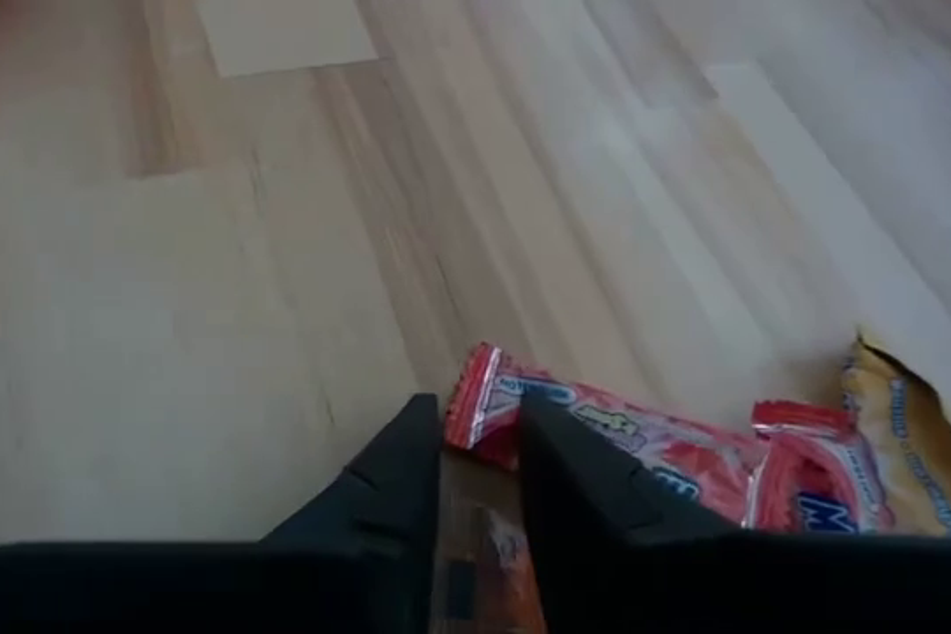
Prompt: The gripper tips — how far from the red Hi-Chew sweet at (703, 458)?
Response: 1.7 in

